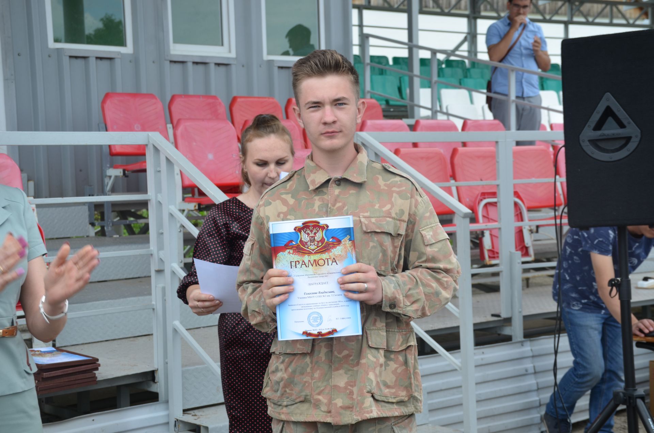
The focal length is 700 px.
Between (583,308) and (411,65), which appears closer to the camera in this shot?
(583,308)

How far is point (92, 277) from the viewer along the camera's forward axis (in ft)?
13.8

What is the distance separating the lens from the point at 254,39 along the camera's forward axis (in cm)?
683

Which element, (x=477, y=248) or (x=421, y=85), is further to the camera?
(x=421, y=85)

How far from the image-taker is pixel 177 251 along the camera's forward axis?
310cm

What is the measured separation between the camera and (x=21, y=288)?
164 cm

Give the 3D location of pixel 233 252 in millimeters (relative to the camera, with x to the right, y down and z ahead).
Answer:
(-291, 113, 2191)

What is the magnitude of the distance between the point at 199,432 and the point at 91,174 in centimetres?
367

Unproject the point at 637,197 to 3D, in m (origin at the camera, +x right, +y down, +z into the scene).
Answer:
(1.17, -0.07, 2.65)

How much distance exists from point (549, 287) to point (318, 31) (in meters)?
3.60

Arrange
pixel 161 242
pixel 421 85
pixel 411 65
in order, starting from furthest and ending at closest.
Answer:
pixel 421 85 → pixel 411 65 → pixel 161 242

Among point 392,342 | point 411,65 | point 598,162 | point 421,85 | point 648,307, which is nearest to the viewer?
point 392,342

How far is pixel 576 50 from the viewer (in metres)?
2.71

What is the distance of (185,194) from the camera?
636 cm

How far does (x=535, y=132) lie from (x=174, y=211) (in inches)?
101

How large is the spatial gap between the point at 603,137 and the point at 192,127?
3.04 m

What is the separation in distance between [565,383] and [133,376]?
7.71ft

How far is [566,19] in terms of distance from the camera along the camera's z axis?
19344mm

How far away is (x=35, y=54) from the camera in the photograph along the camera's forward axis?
18.9ft

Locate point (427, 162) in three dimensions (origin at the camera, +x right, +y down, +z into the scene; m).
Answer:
(0.71, -0.38, 4.95)

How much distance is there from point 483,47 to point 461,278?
54.1ft

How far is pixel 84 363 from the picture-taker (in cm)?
281

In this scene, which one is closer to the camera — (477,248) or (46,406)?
(46,406)
